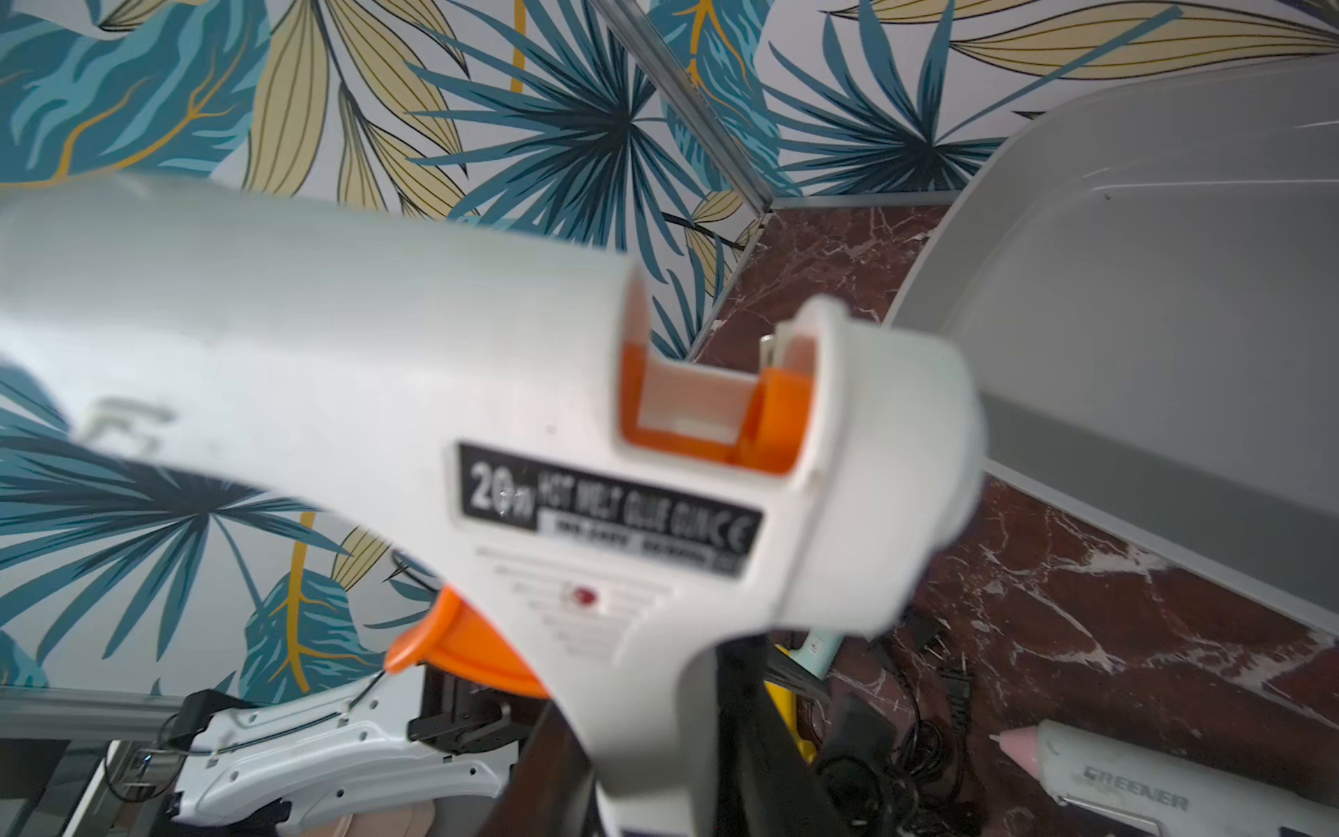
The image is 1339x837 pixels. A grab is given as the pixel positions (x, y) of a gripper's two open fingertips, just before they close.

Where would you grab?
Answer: [[933, 697], [992, 691]]

